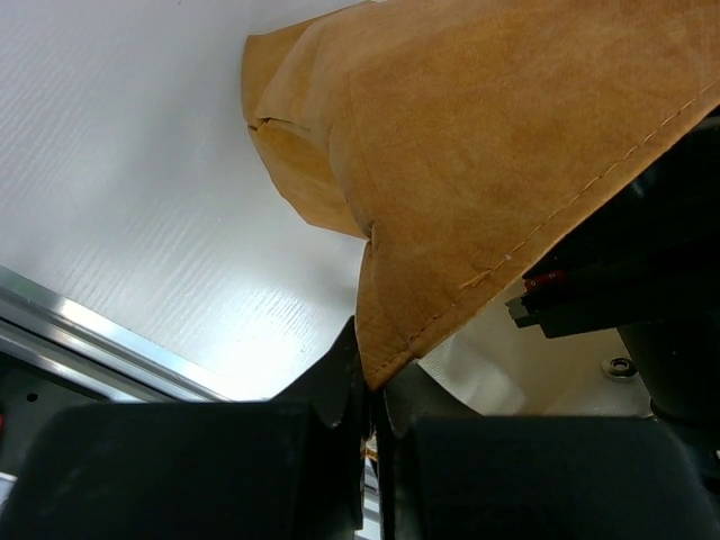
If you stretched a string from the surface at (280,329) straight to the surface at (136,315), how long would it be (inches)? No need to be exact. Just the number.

4

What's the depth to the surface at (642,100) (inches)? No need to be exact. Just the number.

4

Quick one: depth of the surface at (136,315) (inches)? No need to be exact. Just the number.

12

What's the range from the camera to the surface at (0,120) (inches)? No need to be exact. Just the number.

10

